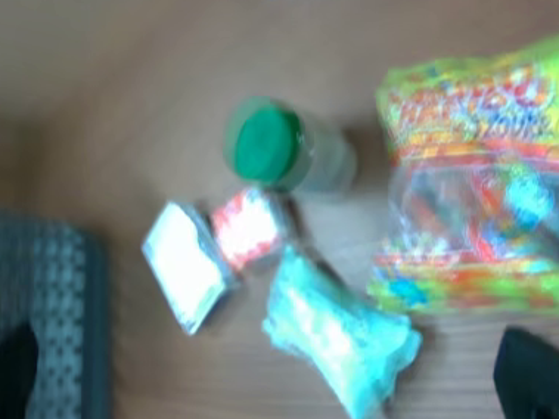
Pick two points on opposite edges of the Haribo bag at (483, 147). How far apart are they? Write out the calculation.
Actual span ~ 16.8 cm
Edge pixels: (482, 308), (484, 59)
Apparent span = sqrt((484 - 482)**2 + (308 - 59)**2) = 249 px
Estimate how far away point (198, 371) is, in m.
0.509
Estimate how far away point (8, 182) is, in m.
1.040
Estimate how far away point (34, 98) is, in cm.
97.7
